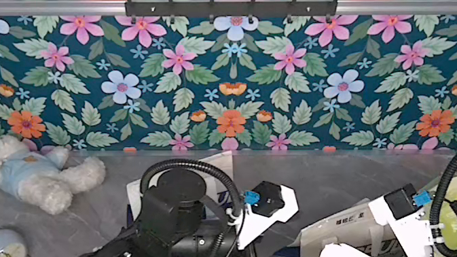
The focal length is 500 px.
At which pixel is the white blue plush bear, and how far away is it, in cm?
(37, 177), 106.8 cm
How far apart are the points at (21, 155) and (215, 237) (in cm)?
67.2
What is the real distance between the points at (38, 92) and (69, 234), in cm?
33.5
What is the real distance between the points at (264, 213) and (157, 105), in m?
0.664
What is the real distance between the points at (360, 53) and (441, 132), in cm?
33.3
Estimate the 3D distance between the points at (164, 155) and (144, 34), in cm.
32.9
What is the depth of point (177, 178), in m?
0.568
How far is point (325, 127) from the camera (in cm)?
120.3
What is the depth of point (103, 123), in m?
1.199
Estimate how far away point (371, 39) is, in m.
1.035
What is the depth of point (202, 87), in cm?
111.9
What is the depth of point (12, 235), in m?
0.979
